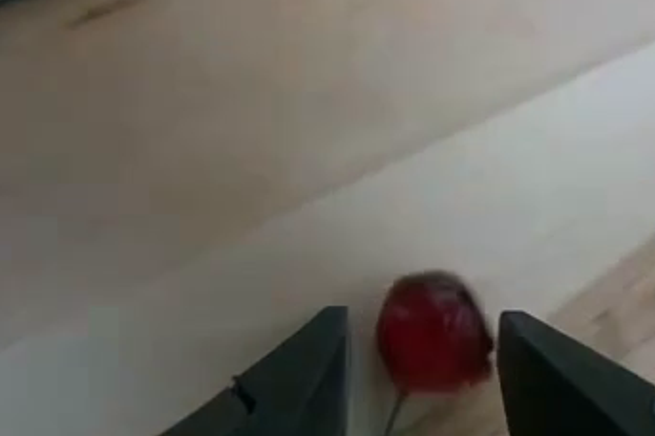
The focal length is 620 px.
Before the grasp: does the red cherry fit within a 0.93 centimeters grip aperture? No.
please estimate depth for the red cherry
Measure in cm. Reply in plain English. The red cherry sits about 10.6 centimeters away.
